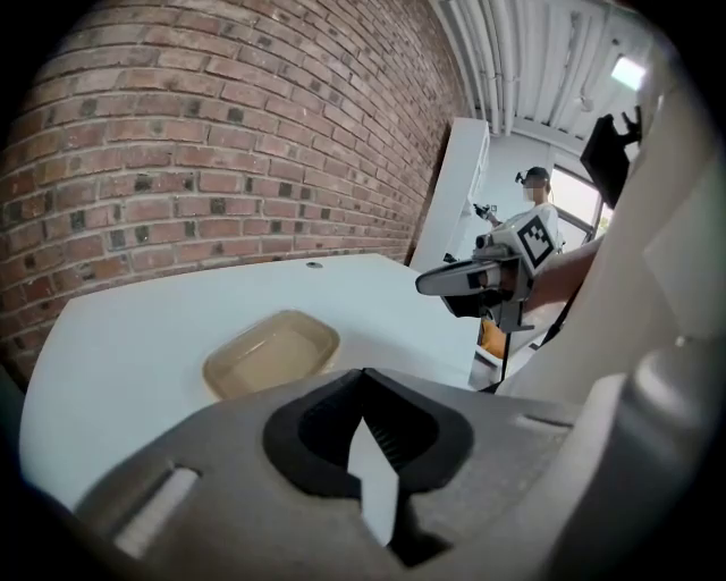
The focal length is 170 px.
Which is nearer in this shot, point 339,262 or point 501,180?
point 339,262

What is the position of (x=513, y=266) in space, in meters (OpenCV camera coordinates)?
(0.175, -0.027, 0.164)

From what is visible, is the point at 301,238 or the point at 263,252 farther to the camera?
the point at 301,238

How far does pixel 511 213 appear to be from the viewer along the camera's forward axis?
160.7 centimetres

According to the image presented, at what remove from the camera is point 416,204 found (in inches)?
45.72

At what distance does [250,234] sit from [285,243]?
0.415ft

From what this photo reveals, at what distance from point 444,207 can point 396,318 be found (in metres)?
1.12

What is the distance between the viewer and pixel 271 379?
19.0cm

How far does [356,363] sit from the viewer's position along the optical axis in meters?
0.26

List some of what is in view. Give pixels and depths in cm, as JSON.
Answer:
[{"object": "tray", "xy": [272, 354], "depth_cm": 22.4}]

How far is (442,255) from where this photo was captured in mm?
1236

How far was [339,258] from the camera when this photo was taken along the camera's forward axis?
715 mm

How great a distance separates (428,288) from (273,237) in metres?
0.50

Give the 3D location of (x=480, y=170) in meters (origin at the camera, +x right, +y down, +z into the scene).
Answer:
(0.923, -0.939, 1.048)

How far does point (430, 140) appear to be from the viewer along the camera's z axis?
35.34 inches

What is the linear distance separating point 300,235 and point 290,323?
1.342 ft

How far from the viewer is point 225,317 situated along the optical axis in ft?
0.86

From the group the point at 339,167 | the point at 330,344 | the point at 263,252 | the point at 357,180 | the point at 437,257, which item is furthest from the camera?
the point at 437,257
